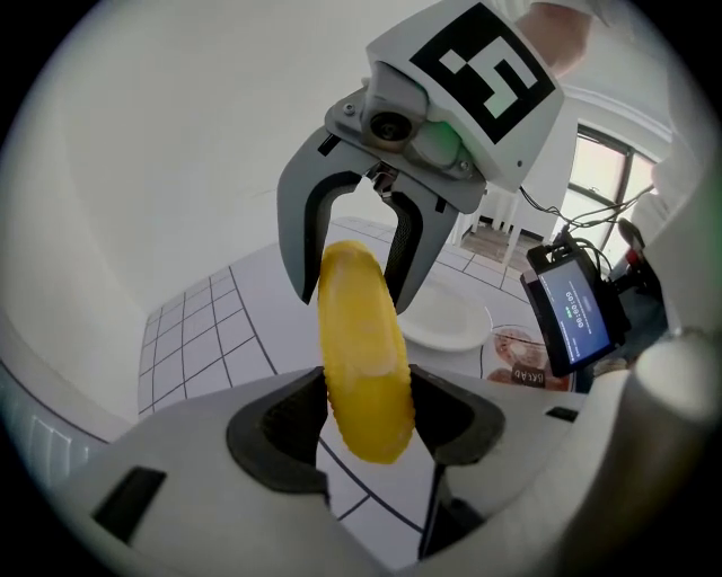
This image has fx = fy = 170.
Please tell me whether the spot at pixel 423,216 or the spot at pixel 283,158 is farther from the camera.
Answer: The spot at pixel 283,158
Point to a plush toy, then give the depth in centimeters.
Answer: Not in this picture
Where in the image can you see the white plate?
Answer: 451,321
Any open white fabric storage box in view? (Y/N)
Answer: N
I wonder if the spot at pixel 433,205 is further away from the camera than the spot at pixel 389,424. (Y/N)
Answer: Y
